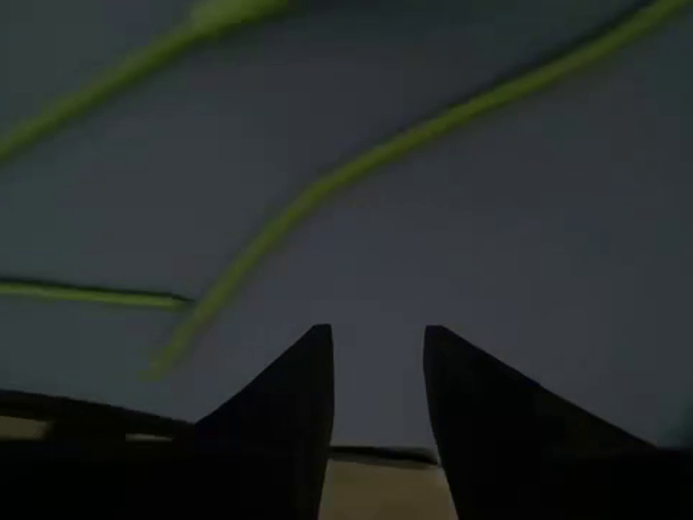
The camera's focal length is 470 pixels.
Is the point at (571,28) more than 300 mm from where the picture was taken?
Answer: no
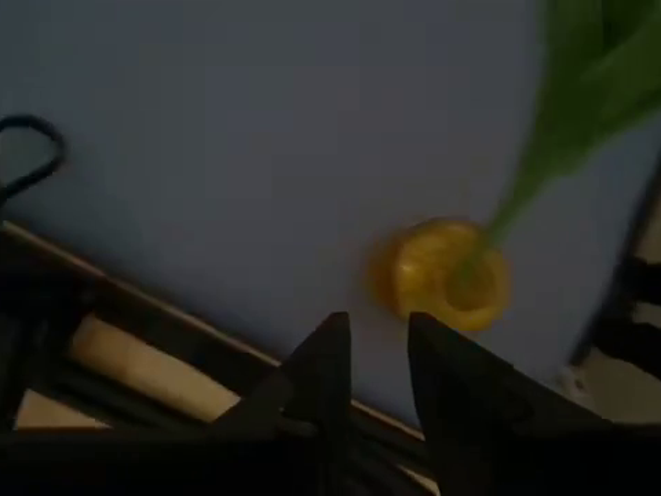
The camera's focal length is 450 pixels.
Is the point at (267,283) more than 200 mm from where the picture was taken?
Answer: yes
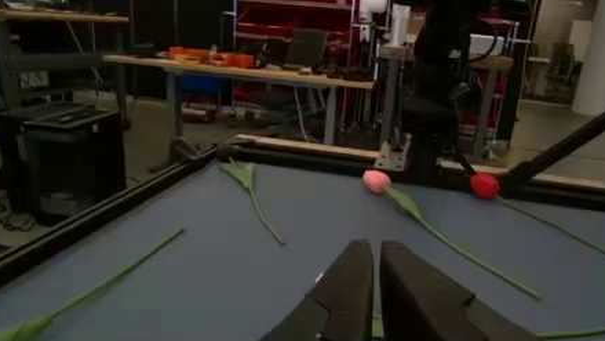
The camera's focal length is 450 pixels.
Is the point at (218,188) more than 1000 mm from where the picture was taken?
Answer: no
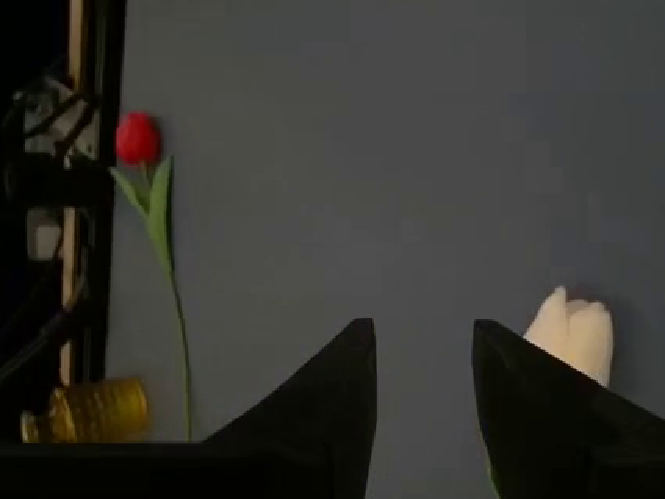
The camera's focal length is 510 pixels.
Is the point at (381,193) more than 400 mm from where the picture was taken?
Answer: no
